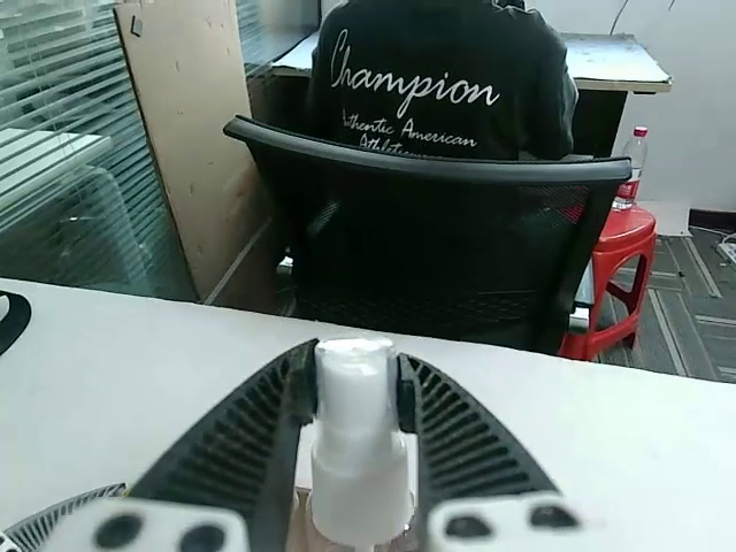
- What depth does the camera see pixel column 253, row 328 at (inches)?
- 23.5 inches
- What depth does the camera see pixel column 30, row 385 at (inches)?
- 21.3 inches
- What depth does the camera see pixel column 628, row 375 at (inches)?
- 21.1 inches
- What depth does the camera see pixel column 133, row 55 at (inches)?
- 41.2 inches
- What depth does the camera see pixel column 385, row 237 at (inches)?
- 29.7 inches
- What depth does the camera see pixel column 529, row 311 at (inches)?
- 31.6 inches
